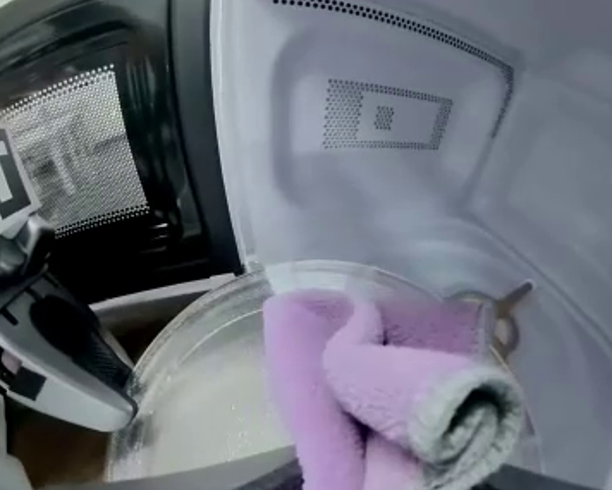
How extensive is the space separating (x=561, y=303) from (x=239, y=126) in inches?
12.25

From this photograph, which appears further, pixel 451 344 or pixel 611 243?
pixel 611 243

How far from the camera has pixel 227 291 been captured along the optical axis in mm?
186

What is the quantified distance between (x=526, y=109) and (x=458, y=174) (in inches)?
4.07

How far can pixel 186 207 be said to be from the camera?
0.659 ft

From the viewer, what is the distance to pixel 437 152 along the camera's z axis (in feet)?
0.866

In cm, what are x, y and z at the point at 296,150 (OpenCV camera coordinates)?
(-0.9, -7.5, 21.6)

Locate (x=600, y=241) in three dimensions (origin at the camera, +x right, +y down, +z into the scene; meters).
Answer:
(0.262, -0.025, 0.149)

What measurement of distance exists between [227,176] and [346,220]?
0.365ft

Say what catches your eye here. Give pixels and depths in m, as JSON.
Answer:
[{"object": "cloth", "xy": [341, 398], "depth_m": 0.066}]

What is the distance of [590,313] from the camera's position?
0.153 m

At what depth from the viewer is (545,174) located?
0.664ft

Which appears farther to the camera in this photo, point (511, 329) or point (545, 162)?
point (545, 162)

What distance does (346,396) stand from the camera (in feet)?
0.207

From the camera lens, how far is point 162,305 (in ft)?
0.782

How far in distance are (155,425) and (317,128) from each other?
0.246 m

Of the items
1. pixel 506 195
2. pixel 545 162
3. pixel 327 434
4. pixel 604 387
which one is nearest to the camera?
pixel 327 434

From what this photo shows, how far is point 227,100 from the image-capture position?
16.3 cm
